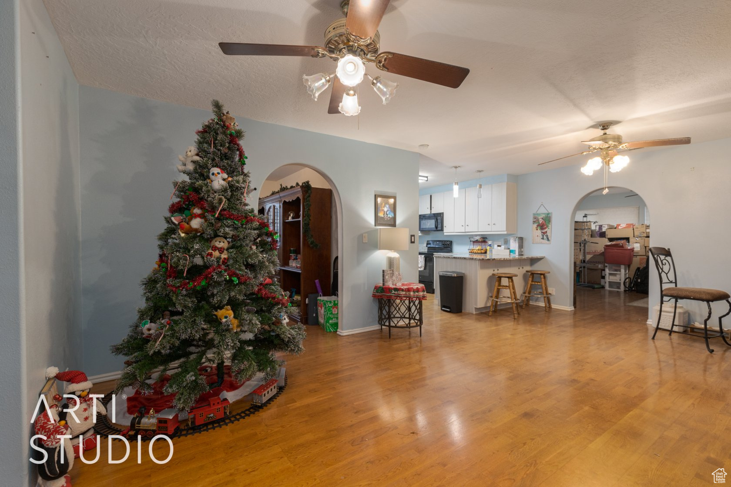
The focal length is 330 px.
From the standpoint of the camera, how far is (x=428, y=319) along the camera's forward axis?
5082mm

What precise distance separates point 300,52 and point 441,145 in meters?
3.13

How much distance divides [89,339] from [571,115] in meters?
4.96

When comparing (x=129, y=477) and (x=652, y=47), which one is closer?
(x=129, y=477)

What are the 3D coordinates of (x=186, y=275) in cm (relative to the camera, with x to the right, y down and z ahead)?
(-124, 23, 231)

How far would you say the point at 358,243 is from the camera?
4.32 metres

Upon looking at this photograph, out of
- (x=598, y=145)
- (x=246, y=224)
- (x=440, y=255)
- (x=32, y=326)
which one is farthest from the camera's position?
(x=440, y=255)

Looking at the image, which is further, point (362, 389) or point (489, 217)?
point (489, 217)

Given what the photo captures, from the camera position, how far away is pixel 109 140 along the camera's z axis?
9.27 ft

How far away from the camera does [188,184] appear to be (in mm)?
2375

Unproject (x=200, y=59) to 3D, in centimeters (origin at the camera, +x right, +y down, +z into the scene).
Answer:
(-118, -132, 238)

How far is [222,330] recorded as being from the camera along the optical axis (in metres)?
2.26

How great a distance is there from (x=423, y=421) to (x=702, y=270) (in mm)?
4667

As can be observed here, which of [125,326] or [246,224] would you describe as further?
[125,326]

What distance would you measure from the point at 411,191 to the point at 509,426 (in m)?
3.33

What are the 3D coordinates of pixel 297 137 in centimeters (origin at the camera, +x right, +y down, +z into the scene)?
(-78, -122, 383)

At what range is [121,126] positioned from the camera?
113 inches

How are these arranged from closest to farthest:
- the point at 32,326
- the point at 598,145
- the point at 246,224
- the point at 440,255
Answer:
the point at 32,326 < the point at 246,224 < the point at 598,145 < the point at 440,255

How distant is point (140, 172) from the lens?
2.96 m

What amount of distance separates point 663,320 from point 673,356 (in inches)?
50.3

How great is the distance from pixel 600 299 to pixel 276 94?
7560mm

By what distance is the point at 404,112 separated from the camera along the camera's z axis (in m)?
3.35

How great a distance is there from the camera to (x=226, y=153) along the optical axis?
2512 mm
